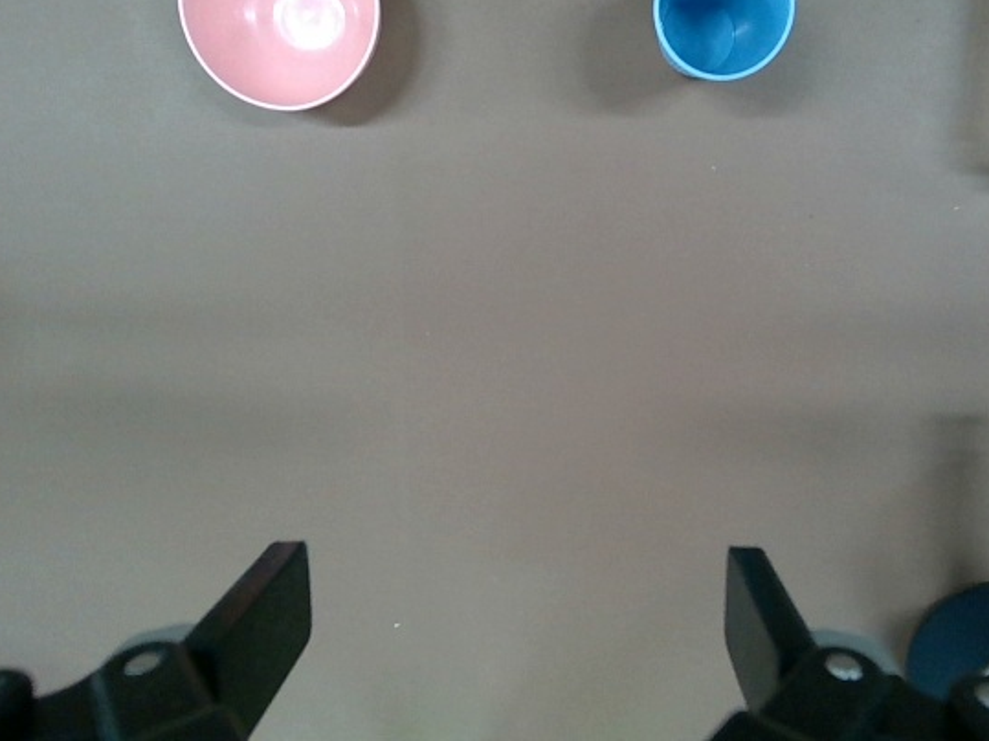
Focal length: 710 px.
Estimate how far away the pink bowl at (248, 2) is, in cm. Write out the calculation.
True span ≈ 13.3 cm
Edge pixels: (178, 2), (378, 2)
Span in the image = 378 − 178 = 200 px
Distance = focal length × true span / span in the image = 710 × 13.3 / 200 = 47.2 cm
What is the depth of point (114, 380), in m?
0.58
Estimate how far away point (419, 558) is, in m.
0.61
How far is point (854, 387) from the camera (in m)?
0.57
